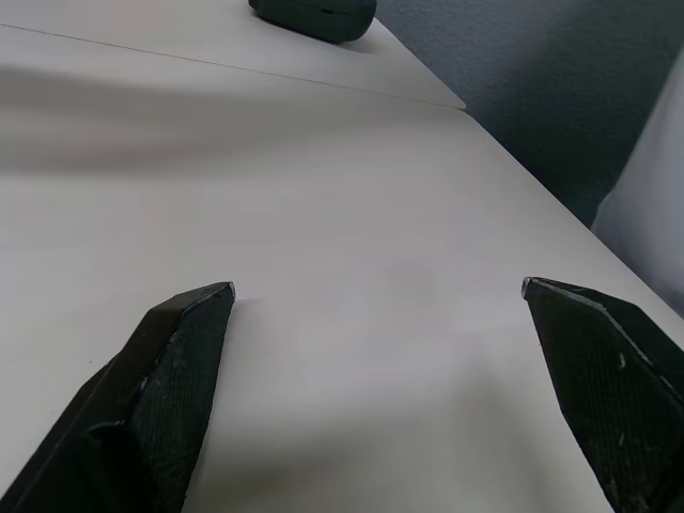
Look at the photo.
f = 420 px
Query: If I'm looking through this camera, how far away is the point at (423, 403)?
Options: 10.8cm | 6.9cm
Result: 10.8cm
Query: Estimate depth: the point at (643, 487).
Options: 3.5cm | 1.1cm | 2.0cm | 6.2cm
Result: 6.2cm
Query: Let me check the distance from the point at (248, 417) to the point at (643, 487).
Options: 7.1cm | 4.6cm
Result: 7.1cm
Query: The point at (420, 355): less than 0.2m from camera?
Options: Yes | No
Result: Yes
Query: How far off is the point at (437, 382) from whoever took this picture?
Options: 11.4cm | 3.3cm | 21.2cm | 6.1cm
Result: 11.4cm
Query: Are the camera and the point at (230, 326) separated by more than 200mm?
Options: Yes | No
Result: No
